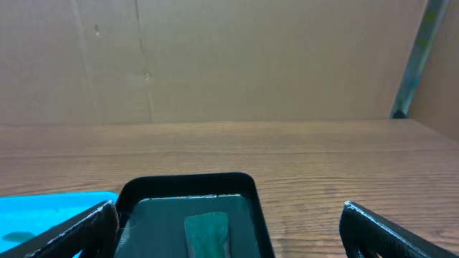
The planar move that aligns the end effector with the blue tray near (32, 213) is 28.2 cm to the left and 17.9 cm down.
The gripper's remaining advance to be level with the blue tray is 17.7 cm.
